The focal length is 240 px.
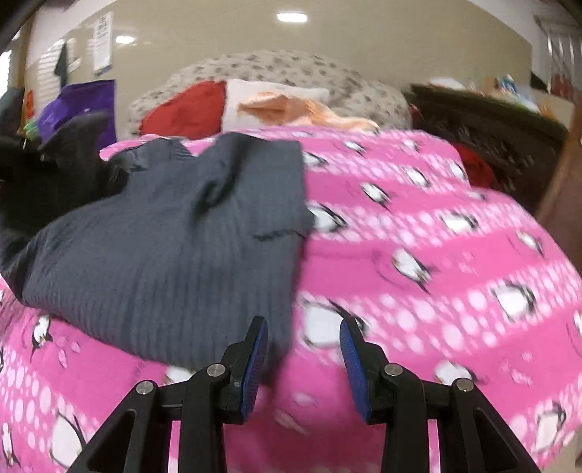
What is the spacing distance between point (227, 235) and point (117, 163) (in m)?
0.28

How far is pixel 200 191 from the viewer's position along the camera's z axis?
263 mm

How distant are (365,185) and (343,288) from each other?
7.43 inches

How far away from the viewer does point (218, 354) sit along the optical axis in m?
0.13

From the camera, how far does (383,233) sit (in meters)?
0.27

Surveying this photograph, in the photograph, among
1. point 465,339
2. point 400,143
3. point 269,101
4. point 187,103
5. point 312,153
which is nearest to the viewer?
point 465,339

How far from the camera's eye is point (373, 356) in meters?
0.08

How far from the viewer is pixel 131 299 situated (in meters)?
0.15

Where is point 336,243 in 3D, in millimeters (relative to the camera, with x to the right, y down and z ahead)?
(47, 8, 252)

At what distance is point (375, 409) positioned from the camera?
5.5 cm

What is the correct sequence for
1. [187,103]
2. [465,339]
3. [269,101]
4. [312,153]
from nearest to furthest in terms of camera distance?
[465,339], [312,153], [269,101], [187,103]

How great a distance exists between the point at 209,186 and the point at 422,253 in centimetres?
25.6

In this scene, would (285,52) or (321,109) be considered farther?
(285,52)

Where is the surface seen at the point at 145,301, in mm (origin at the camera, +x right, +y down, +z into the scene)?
(-107, 44, 151)

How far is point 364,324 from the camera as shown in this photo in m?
0.18

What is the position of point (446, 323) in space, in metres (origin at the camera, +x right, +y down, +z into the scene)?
(0.134, 0.071, 0.169)

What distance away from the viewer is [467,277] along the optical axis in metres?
0.20

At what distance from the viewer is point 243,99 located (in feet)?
2.51

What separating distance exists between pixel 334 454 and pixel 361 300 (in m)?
0.13

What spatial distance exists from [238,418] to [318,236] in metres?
0.21

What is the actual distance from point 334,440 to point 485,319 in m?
0.17

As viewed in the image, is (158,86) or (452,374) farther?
(158,86)

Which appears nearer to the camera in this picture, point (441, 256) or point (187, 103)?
point (441, 256)
